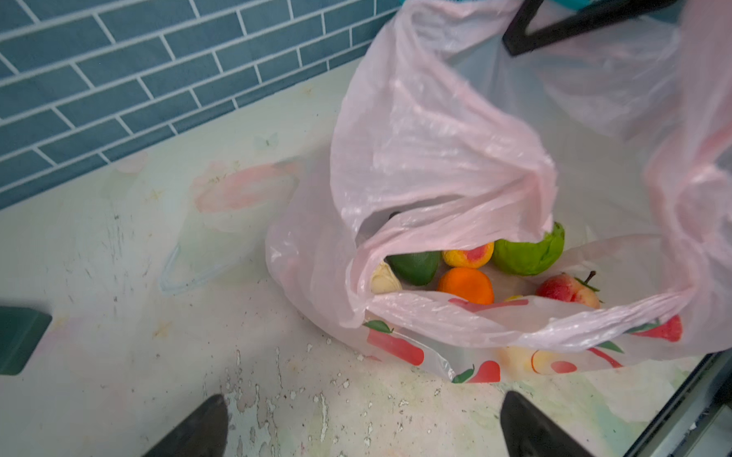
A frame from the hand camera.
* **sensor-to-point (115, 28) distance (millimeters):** 407
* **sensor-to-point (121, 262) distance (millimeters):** 386
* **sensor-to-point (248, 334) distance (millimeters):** 332
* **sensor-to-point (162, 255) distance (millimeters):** 389
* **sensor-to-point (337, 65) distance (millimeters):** 645
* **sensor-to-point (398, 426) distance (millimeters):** 280
